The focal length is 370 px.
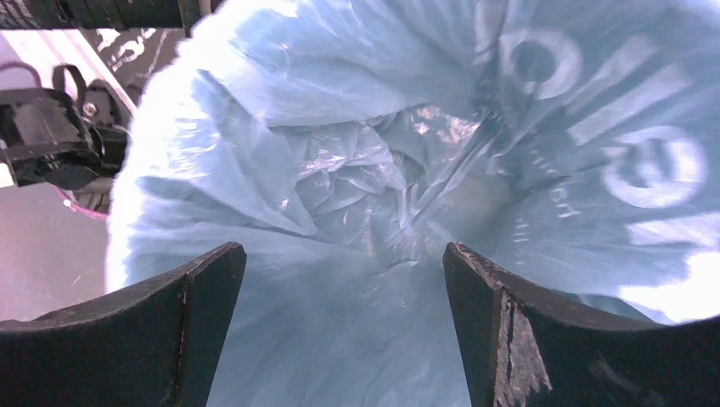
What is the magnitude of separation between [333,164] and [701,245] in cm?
17.5

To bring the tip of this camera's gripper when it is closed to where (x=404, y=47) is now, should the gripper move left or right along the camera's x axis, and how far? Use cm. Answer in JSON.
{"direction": "right", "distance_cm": 2.7}

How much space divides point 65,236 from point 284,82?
0.51m

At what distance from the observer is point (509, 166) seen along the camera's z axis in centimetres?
24.6

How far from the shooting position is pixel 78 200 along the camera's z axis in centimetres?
46.9

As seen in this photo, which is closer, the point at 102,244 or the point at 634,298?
the point at 634,298

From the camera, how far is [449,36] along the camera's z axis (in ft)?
0.54

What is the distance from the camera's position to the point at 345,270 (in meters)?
0.31

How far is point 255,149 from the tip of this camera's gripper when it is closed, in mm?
56

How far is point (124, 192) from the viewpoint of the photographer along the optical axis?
0.13 meters

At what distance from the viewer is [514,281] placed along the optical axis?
100 millimetres

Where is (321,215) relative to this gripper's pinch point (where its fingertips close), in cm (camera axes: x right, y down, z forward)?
(-2.3, -1.1, 13.6)

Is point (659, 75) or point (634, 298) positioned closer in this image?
point (659, 75)

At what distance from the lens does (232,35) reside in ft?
0.39

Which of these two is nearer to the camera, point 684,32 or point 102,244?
point 684,32

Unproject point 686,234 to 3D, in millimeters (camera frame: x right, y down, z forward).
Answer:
(126, 11, 141)

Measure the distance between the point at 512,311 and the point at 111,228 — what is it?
0.13 meters

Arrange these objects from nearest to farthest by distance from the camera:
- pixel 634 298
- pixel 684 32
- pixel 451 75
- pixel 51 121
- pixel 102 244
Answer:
pixel 684 32, pixel 634 298, pixel 451 75, pixel 51 121, pixel 102 244

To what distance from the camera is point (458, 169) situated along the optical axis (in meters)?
0.28

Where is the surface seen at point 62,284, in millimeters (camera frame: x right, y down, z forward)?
(-402, 104, 491)

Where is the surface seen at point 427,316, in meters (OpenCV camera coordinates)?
(0.053, 0.086, 0.289)

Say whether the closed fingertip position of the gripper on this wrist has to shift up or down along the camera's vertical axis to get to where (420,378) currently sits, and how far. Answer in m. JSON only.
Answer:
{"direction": "down", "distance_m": 0.083}

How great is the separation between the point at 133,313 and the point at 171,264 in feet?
0.23

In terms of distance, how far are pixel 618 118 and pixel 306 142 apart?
5.67 inches

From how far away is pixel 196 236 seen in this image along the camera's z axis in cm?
15.2

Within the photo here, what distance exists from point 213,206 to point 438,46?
12.3cm

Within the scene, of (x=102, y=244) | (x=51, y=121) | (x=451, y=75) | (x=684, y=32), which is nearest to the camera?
(x=684, y=32)
